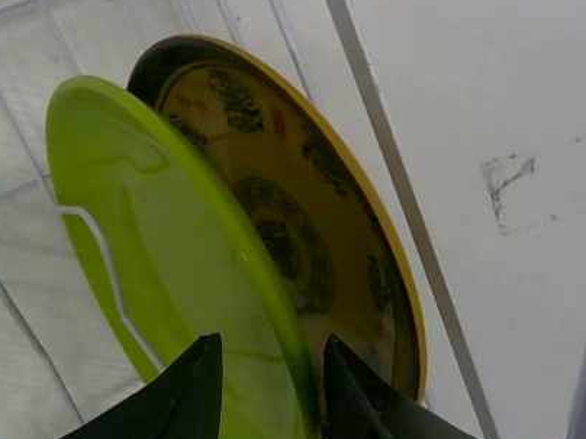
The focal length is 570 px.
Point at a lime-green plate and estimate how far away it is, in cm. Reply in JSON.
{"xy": [196, 274], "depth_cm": 16.7}
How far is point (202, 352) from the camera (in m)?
0.125
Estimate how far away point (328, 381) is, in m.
0.130
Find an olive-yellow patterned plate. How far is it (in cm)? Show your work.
Position in the image: (312, 205)
Edges: (185, 37), (420, 397)
Apparent size = sqrt((420 - 185)**2 + (397 - 37)**2) = 430 px
Real size ~ 11.8 cm
Depth = focal length * real size / apparent size = 570 * 11.8 / 430 = 15.6 cm
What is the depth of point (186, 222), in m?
0.156
